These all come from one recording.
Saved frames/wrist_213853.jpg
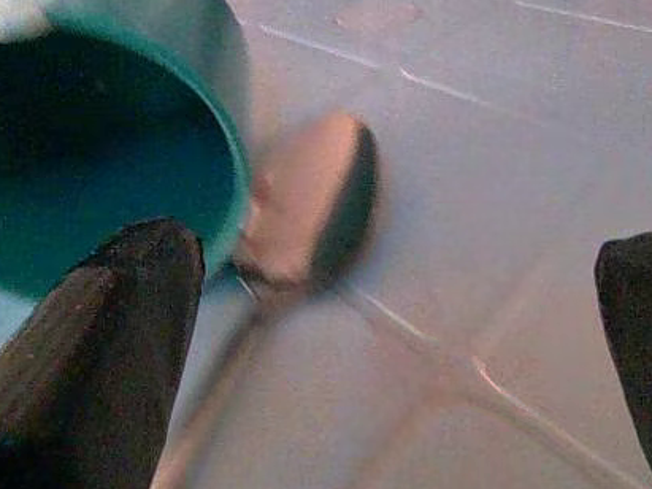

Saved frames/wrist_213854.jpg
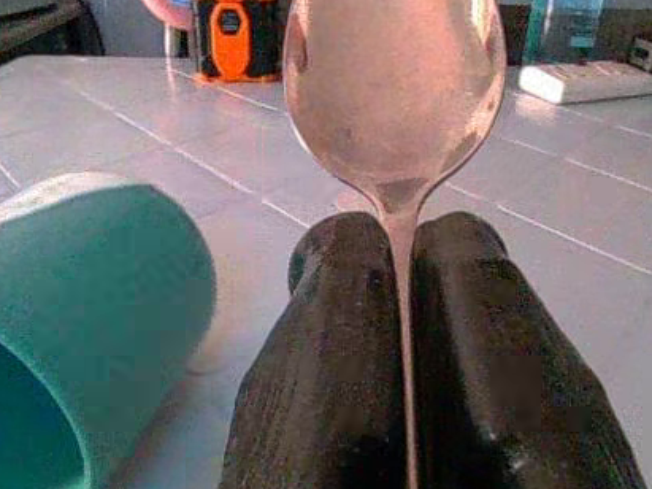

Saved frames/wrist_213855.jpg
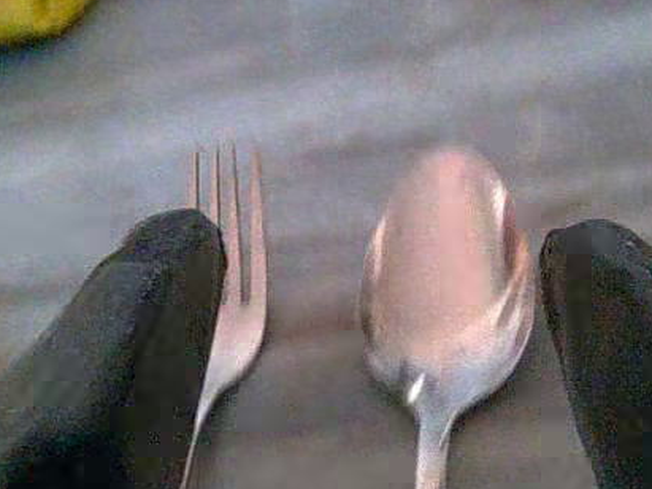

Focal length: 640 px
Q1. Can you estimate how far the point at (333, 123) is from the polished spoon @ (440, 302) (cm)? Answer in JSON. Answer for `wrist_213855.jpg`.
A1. {"estimate_cm": 9.7}

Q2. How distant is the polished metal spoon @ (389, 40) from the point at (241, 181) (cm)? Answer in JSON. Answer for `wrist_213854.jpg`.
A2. {"estimate_cm": 28.7}

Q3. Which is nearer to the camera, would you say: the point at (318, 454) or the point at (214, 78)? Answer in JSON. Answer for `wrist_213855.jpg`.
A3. {"estimate": "point at (318, 454)"}

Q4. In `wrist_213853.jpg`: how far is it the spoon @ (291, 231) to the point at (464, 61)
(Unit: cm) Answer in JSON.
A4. {"estimate_cm": 15.9}

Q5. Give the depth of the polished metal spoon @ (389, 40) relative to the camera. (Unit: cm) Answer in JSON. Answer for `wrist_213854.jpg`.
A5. {"estimate_cm": 11.5}

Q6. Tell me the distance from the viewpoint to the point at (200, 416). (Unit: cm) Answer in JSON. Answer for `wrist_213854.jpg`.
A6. {"estimate_cm": 21.8}

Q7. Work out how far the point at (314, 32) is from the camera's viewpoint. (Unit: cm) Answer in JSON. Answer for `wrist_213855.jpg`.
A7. {"estimate_cm": 28.1}

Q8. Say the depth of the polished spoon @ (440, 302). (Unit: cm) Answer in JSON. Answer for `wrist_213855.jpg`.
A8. {"estimate_cm": 14.7}

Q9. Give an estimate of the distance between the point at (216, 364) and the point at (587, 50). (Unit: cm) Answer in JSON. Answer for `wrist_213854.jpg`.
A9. {"estimate_cm": 56.0}

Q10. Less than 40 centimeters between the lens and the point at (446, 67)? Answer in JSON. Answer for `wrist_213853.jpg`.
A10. {"estimate": true}

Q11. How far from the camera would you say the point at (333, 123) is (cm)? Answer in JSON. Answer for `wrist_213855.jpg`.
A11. {"estimate_cm": 22.3}

